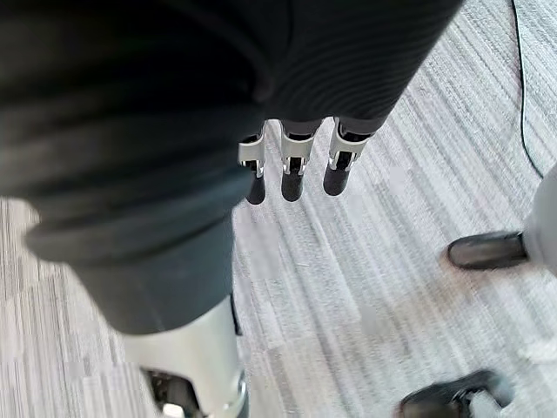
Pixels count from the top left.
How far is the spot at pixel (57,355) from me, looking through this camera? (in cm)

Roughly 94 centimetres from the viewpoint.

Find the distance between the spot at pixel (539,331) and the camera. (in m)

Looks like 0.46 metres.

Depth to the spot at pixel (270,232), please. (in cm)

It's 64 centimetres away.

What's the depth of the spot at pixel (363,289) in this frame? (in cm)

The spot at pixel (363,289) sits about 55 centimetres away.

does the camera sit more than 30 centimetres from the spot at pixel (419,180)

yes

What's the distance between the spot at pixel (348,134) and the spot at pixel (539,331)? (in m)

Straight line: 0.60 metres.

